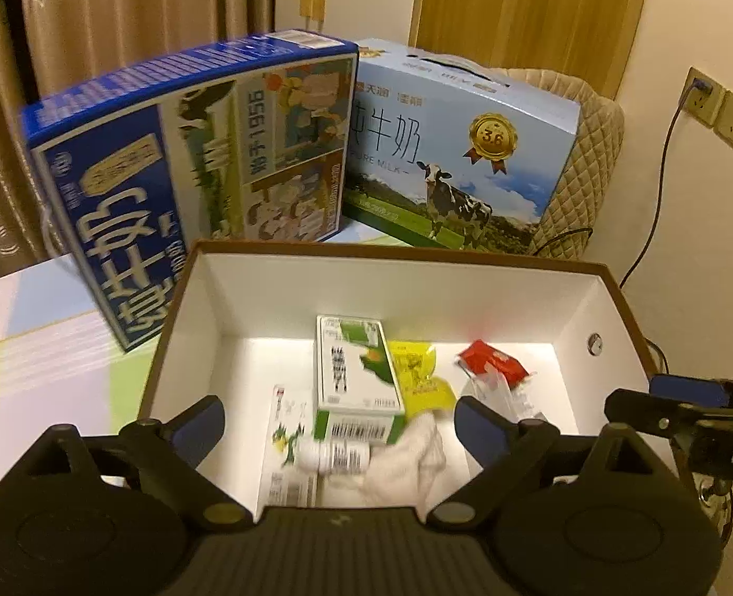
What's the as-the-crow-flies distance from the open white box near (329, 288) to the yellow packet near (416, 374)? (in millimetres)

100

What's the depth to the white cloth near (418, 453)? (in millimetres)

243

If you stretched a string from the dark blue milk carton near (182, 182) straight to the red packet near (495, 360), how long would it be? (in millimetres)

293

Tell me the distance between the camera and the dark blue milk carton near (182, 182). (in millimetres)

263

What's the distance to the open white box near (329, 288) from the camera position? (in millimetres)

305

Along the viewing direction, how far away is the bench near (24, 340)? (in millimetres)

301

does the camera sit more than 200 mm from the red packet near (495, 360)
True or false?

true

How far does the light blue milk carton near (460, 151) lie from the point of view of this shot? (in millimetres)

355

